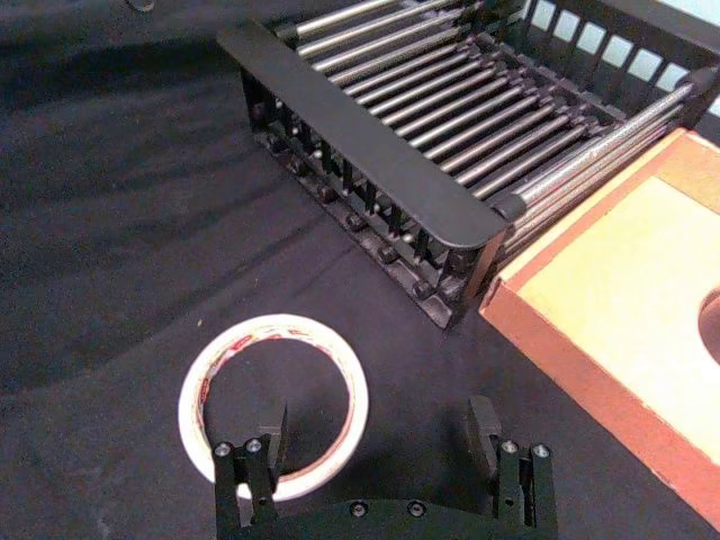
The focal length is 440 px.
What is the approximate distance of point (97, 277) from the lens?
0.270 m

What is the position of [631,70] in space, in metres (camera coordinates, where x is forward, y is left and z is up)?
(0.365, -0.224, 0.172)

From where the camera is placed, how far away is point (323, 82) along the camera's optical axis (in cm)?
24.2

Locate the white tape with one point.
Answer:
(275, 404)

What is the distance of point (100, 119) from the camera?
358 mm

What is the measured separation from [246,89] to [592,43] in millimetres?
294

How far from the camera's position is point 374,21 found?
33.1cm

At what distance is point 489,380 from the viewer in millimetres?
238

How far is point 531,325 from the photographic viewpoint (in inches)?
9.03

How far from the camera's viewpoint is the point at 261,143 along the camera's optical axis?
34.2 cm

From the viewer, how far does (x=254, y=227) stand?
0.296m

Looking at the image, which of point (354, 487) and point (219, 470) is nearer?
point (219, 470)

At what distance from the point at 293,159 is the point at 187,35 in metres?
0.230

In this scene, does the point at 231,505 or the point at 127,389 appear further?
the point at 127,389

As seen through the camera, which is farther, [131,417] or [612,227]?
[612,227]

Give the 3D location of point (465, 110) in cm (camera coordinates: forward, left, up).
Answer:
(36.6, -8.5, 13.8)

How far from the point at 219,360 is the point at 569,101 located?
1.121ft

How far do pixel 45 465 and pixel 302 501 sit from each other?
0.406 ft
